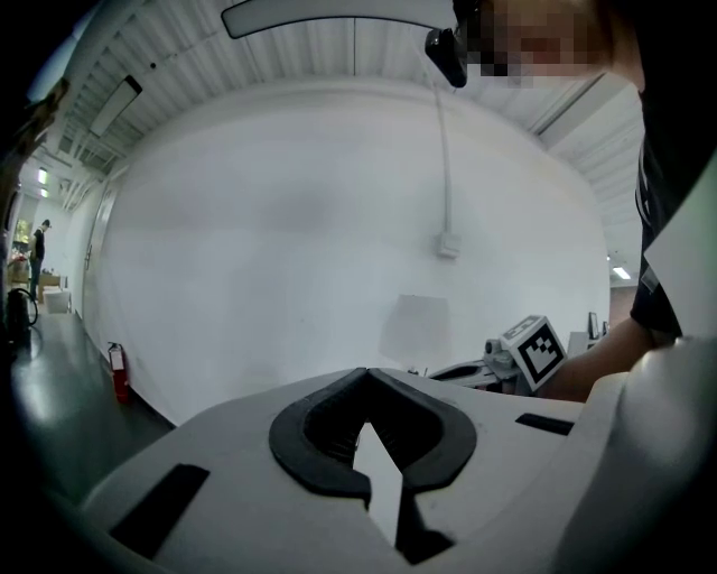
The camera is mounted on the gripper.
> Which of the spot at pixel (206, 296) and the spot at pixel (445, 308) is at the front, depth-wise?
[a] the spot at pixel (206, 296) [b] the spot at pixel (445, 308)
b
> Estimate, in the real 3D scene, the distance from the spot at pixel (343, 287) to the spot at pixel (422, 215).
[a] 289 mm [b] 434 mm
b
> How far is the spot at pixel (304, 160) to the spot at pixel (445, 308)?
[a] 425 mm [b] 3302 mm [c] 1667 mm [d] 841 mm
d
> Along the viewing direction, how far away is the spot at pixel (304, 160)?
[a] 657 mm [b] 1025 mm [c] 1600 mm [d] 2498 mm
a
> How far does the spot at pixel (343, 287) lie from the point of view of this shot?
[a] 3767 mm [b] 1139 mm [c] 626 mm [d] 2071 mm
c
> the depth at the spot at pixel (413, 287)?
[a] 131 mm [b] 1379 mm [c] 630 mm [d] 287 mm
c
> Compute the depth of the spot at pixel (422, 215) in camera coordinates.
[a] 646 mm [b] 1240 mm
a
